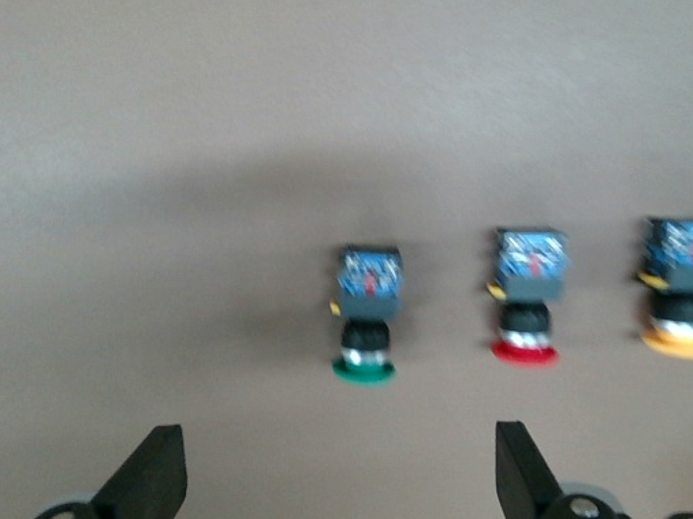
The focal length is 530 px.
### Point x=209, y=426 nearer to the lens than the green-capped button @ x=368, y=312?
no

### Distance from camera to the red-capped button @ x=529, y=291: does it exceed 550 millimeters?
no

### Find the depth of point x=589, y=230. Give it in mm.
about 309 millimeters

